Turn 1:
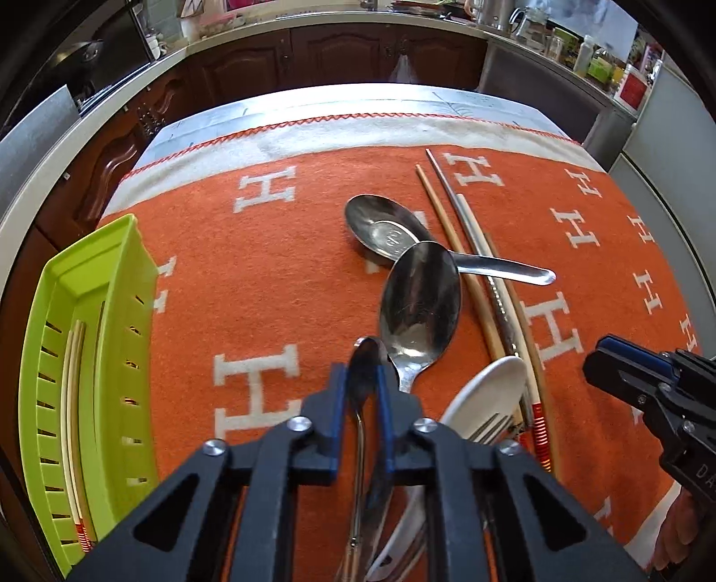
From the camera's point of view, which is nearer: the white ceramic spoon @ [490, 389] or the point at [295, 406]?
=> The white ceramic spoon @ [490, 389]
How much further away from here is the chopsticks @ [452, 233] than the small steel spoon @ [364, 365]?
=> 0.046m
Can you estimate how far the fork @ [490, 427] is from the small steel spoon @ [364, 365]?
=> 0.062m
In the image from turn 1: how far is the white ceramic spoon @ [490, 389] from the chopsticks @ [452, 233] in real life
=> 0.103m
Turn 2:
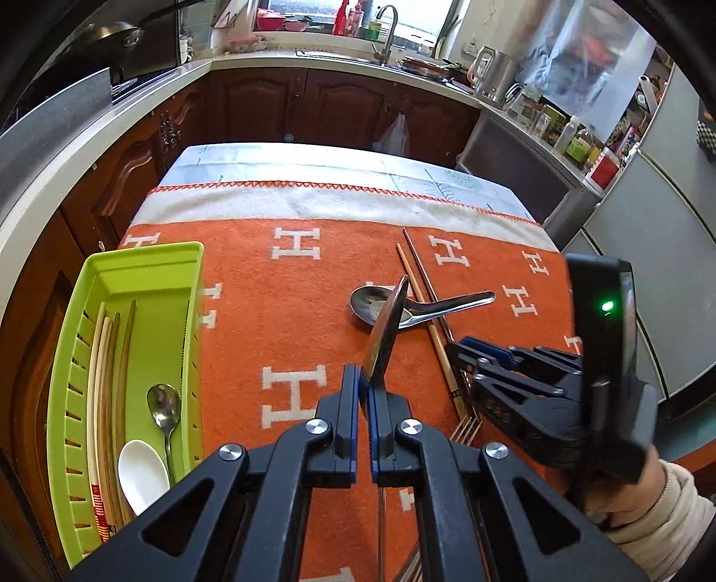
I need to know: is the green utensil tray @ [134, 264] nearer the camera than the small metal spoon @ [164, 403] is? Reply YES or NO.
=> NO
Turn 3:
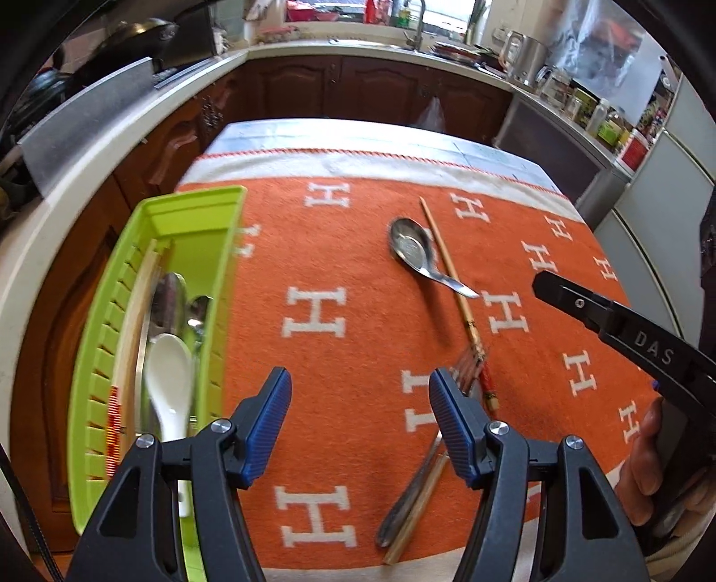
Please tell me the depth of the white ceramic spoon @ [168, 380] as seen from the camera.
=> 0.150m
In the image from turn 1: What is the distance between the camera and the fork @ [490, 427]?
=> 0.097m
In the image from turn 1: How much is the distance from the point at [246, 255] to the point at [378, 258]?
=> 0.082m
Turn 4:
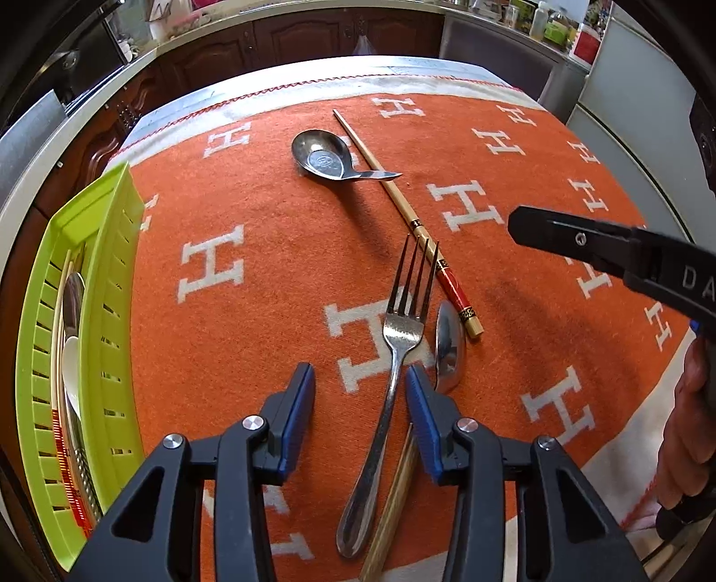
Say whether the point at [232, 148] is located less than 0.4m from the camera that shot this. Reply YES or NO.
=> YES
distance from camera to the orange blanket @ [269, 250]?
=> 0.155m
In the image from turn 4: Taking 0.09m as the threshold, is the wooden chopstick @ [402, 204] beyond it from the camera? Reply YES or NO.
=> YES
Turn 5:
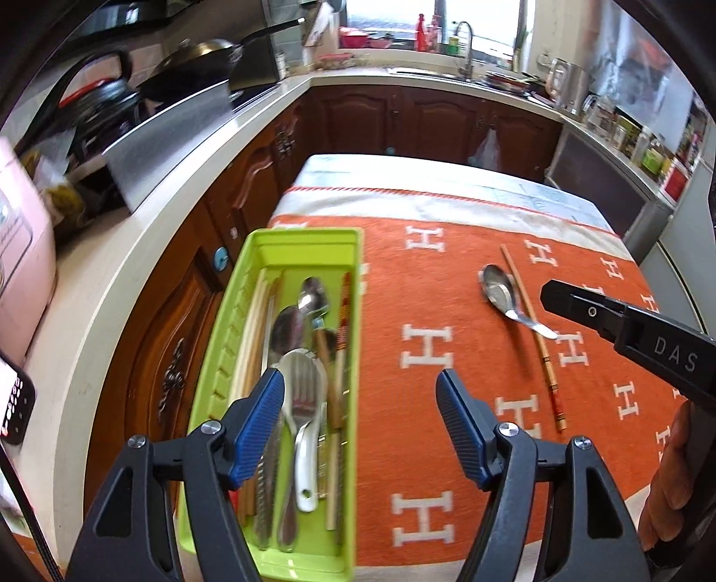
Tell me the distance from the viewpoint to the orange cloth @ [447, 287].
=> 0.283m
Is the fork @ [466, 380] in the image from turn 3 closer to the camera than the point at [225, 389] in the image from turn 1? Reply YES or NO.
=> NO
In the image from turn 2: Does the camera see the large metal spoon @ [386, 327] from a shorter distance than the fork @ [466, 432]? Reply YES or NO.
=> YES
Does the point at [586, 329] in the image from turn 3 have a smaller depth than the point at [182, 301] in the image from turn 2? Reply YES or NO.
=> NO
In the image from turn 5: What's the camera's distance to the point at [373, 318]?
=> 0.261m
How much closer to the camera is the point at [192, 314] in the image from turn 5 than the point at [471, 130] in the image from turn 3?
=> 0.645m
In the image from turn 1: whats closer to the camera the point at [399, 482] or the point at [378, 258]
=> The point at [399, 482]
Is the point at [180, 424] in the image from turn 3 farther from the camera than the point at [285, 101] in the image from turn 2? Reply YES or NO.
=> NO
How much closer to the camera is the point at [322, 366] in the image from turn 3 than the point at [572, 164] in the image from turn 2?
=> 0.518m
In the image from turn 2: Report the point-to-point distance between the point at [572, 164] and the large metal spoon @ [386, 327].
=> 1.146m
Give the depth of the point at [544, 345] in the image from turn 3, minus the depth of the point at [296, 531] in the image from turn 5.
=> 0.071m
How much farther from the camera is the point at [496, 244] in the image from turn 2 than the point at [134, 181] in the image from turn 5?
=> 0.131m
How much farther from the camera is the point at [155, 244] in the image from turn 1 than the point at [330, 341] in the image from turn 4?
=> 0.033m
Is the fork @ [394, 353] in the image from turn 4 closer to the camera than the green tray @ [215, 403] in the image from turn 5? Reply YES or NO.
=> YES
